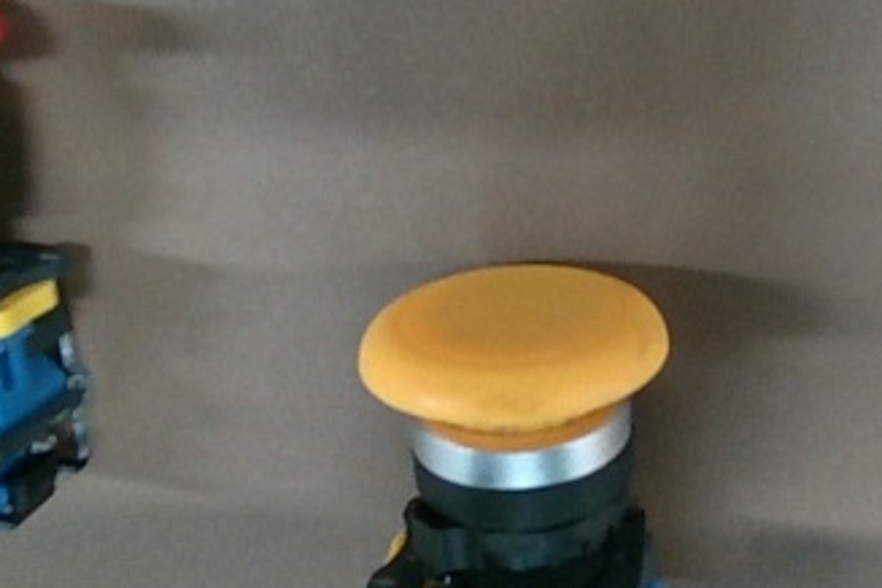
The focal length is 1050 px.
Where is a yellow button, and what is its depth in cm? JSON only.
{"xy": [500, 349], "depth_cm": 13.0}
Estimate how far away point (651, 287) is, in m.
0.151
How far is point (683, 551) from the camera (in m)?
0.167
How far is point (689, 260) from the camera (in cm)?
14.8
